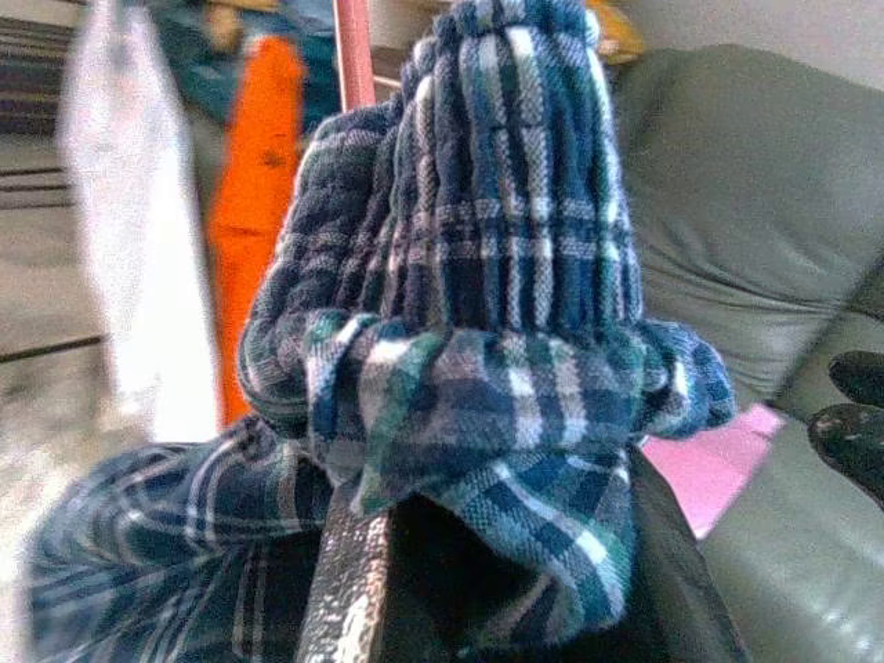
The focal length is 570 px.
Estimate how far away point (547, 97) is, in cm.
6.4
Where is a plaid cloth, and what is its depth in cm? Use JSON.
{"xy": [507, 241], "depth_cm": 6.4}
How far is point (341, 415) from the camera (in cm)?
6.2
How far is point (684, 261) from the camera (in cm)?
109.9
